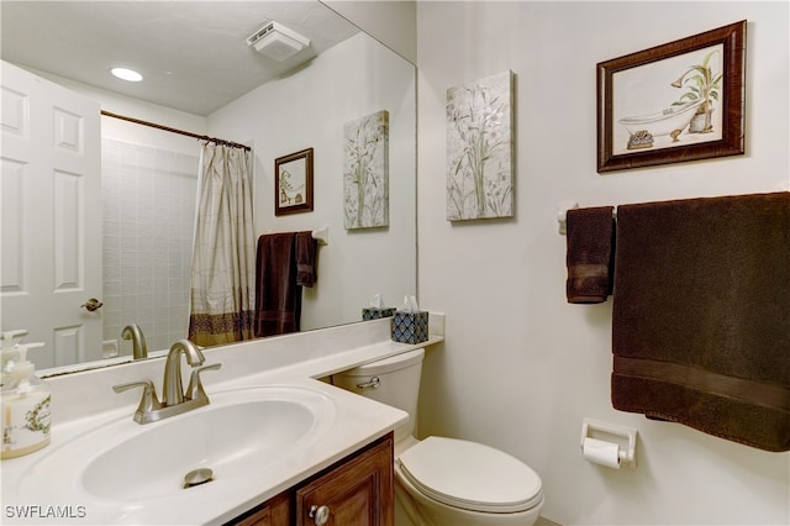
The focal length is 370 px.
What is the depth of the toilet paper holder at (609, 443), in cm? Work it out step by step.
Endpoints: (580, 438), (636, 450)
Real size ≈ 20.0 cm
Apparent size = √((636 - 580)² + (450 - 438)²) = 57 px
Distance = focal length · real size / apparent size = 370 · 20.0 / 57 = 129.8 cm
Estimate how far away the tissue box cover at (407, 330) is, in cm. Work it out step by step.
Endpoints: (391, 327), (428, 327)
Real size ≈ 16.5 cm
Apparent size = 428 - 391 = 37 px
Distance = focal length · real size / apparent size = 370 · 16.5 / 37 = 165.0 cm
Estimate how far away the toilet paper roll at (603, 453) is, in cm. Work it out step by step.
Endpoints: (582, 448), (619, 457)
Real size ≈ 12.8 cm
Apparent size = √((619 - 582)² + (457 - 448)²) = 38 px
Distance = focal length · real size / apparent size = 370 · 12.8 / 38 = 124.6 cm
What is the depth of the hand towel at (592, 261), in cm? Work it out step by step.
Endpoints: (589, 207), (589, 304)
Real size ≈ 31.5 cm
Apparent size = 304 - 207 = 97 px
Distance = focal length · real size / apparent size = 370 · 31.5 / 97 = 120.2 cm
